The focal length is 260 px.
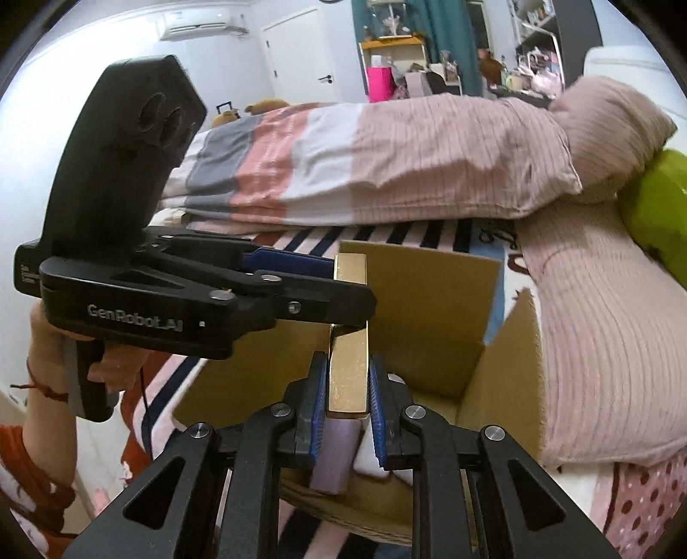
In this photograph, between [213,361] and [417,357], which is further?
[417,357]

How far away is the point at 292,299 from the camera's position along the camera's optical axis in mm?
91

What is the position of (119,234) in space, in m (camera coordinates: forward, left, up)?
(0.076, 0.091, 0.024)

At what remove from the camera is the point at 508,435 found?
0.060 meters

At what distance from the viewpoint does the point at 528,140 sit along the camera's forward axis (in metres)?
0.294

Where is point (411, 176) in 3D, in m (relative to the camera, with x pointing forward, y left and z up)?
(0.421, -0.118, 0.204)

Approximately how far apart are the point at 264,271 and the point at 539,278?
411 millimetres

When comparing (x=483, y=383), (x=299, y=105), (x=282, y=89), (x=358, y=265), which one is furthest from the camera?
(x=282, y=89)

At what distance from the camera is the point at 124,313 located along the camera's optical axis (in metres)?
0.053

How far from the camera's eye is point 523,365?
0.386ft

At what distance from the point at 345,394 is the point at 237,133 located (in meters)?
0.789

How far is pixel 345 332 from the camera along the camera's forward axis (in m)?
0.117

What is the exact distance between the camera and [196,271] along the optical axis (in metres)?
0.082

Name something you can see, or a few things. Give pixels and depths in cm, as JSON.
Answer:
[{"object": "carton", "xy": [430, 301], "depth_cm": 20.1}]

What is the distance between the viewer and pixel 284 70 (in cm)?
238.2

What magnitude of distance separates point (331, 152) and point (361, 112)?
16.8 cm

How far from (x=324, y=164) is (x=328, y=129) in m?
0.115

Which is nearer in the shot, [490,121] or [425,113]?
[490,121]
